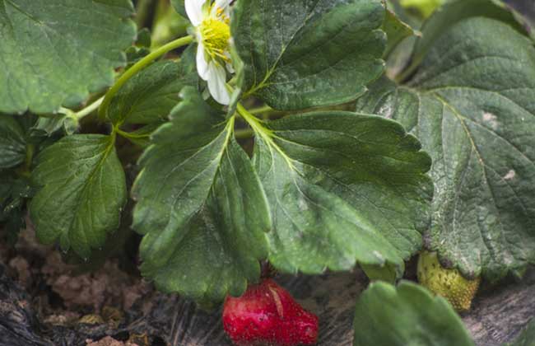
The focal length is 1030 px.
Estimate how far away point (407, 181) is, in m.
0.285
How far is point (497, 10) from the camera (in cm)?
34.2
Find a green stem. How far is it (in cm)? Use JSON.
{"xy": [139, 68], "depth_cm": 28.2}
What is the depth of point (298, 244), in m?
0.270
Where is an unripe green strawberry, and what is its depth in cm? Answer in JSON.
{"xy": [446, 282], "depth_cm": 30.7}
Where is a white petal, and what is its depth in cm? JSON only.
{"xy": [218, 84], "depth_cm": 28.4}
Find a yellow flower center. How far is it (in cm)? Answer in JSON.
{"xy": [216, 36], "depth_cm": 28.5}
